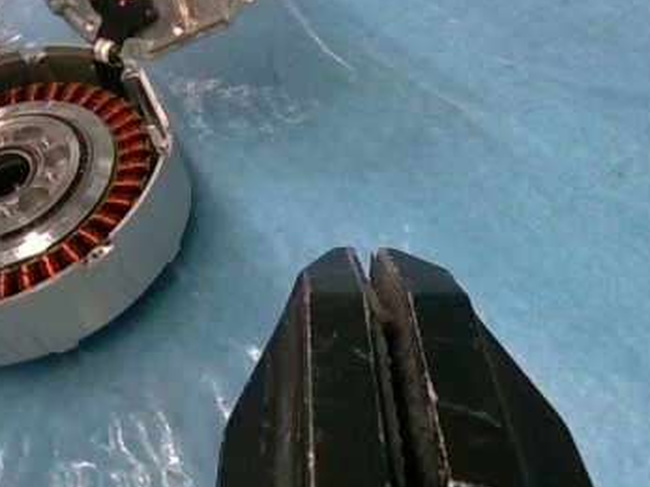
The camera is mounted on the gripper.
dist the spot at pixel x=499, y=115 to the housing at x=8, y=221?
The distance is about 13.9cm.
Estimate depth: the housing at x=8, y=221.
It's 18.0cm away.
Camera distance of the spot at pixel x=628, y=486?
15.9cm from the camera.
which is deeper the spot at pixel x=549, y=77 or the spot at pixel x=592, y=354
The spot at pixel x=549, y=77 is further.
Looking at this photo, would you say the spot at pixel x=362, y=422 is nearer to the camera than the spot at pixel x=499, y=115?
Yes
